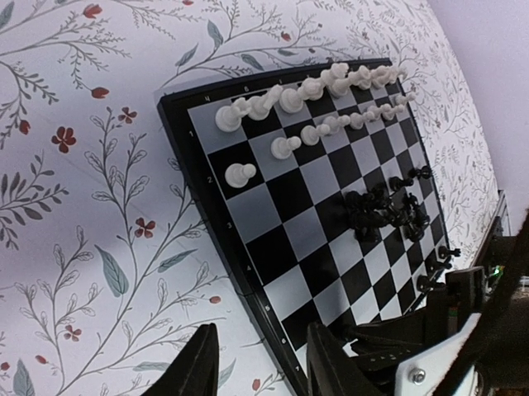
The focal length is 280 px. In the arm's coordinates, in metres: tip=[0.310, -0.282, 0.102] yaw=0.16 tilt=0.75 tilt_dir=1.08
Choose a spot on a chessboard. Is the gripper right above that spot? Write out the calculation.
Chessboard: at (293, 256)
Where the gripper would land: (192, 287)
Error right in the image ≈ 0.068 m
Error up in the image ≈ 0.020 m
Image right, in the arm's axes = (cos(yaw), sin(yaw)) = (cos(0.16), sin(0.16)) = (0.987, 0.159)
Image up, in the arm's axes = (-sin(yaw), cos(yaw)) = (-0.159, 0.987)
Move = error right × image right + error up × image up = 0.068 × (0.987, 0.159) + 0.020 × (-0.159, 0.987) = (0.064, 0.031) m
Goal = tip + move = (0.310, -0.282) + (0.064, 0.031) = (0.374, -0.251) m
Distance to move = √(0.064² + 0.031²) = 0.071 m
Lined up (within 0.02 m)? 0.071 ≥ 0.02, so no
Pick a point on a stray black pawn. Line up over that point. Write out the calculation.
Stray black pawn: at (443, 252)
Where the gripper would land: (192, 287)
Error right in the image ≈ 0.301 m
Error up in the image ≈ 0.004 m
Image right, in the arm's axes = (cos(yaw), sin(yaw)) = (cos(0.16), sin(0.16)) = (0.987, 0.159)
Image up, in the arm's axes = (-sin(yaw), cos(yaw)) = (-0.159, 0.987)
Move = error right × image right + error up × image up = 0.301 × (0.987, 0.159) + 0.004 × (-0.159, 0.987) = (0.296, 0.052) m
Goal = tip + move = (0.310, -0.282) + (0.296, 0.052) = (0.606, -0.230) m
Distance to move = √(0.296² + 0.052²) = 0.301 m
Lined up before the move (within 0.02 m)? 0.301 ≥ 0.02, so no
